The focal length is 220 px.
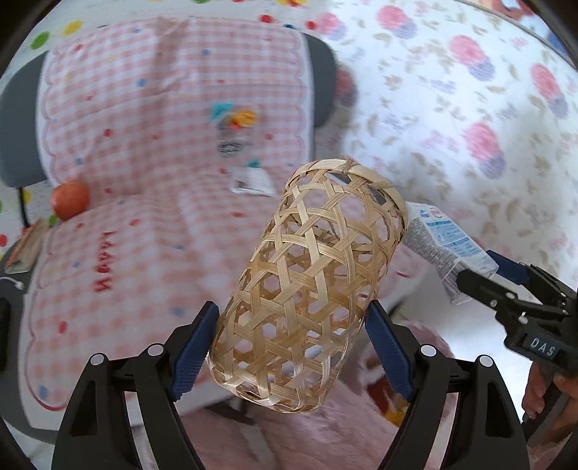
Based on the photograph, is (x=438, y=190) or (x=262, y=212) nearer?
(x=262, y=212)

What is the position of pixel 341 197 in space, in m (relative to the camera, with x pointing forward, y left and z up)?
(0.109, -0.026, 0.019)

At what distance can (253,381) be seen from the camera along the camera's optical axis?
0.267 feet

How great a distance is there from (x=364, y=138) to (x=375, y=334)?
0.709 m

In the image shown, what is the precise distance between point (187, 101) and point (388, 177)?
599 millimetres

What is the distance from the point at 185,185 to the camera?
37.0 centimetres

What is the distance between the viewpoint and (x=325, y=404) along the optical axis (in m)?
0.215

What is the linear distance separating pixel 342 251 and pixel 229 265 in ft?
0.491

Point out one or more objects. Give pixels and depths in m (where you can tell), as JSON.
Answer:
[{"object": "pink checked cloth", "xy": [143, 143], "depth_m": 0.311}, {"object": "tall woven bamboo basket", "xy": [307, 285], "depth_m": 0.094}, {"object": "orange fruit", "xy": [70, 200]}]

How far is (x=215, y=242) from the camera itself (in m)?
0.244

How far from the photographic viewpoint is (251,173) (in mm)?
419

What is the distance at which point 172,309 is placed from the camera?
16.7cm

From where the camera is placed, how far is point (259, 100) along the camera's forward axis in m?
0.400

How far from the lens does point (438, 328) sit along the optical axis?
2.138 feet

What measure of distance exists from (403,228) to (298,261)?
69 millimetres

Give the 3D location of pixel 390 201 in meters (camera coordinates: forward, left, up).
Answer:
(0.115, -0.056, 0.019)

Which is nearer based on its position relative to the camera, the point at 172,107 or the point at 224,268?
the point at 224,268

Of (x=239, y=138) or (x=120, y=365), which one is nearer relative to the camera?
(x=120, y=365)
